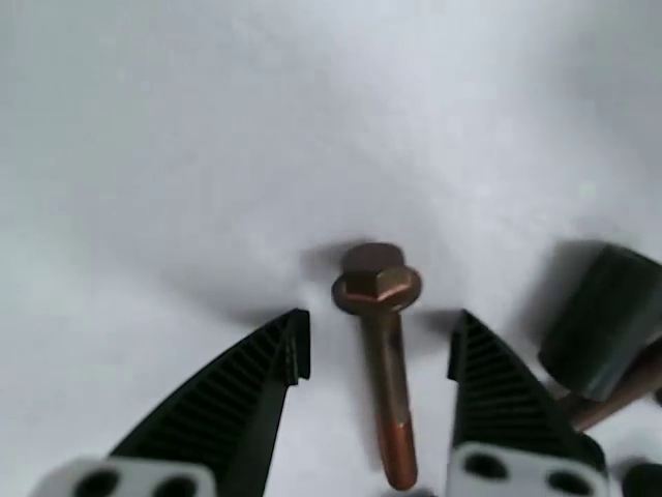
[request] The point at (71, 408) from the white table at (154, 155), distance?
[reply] About 7.7 cm
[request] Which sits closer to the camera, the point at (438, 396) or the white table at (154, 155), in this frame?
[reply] The white table at (154, 155)
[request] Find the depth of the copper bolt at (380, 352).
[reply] About 11.4 cm
